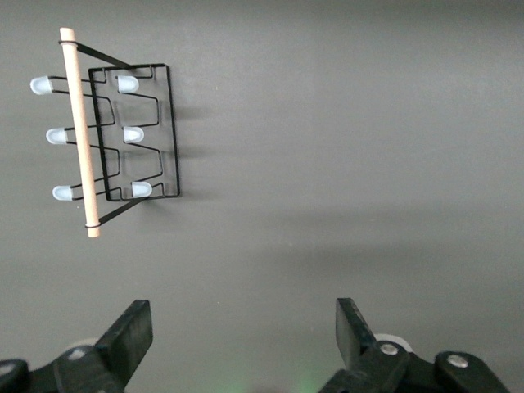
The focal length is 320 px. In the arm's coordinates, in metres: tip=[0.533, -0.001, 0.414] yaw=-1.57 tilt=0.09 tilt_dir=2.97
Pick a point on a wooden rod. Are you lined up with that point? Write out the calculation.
Wooden rod: pixel (66, 33)
Where the gripper would land: (262, 193)
Gap right in the image ≈ -0.194 m
Gap up in the image ≈ 0.206 m
Image right, in the arm's axes = (cos(yaw), sin(yaw)) = (cos(-1.57), sin(-1.57)) = (0.001, -1.000)
Image up, in the arm's axes = (-sin(yaw), cos(yaw)) = (1.000, 0.001)
Move = gap right * image right + gap up * image up = -0.194 * (0.001, -1.000) + 0.206 * (1.000, 0.001) = (0.206, 0.194) m
Target = tip + move = (0.533, -0.001) + (0.206, 0.194) = (0.739, 0.193) m
Length of the move = sqrt(0.206^2 + 0.194^2) = 0.283 m
Lined up (within 0.02 m)? 0.283 >= 0.02, so no
